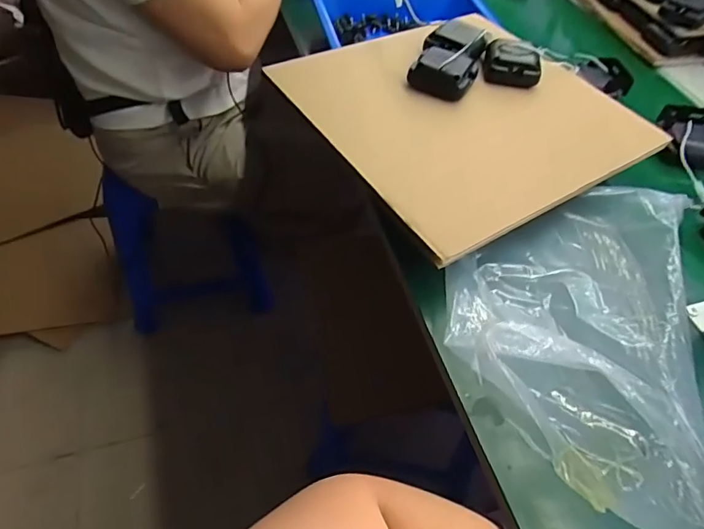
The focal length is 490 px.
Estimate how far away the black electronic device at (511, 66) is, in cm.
62.0
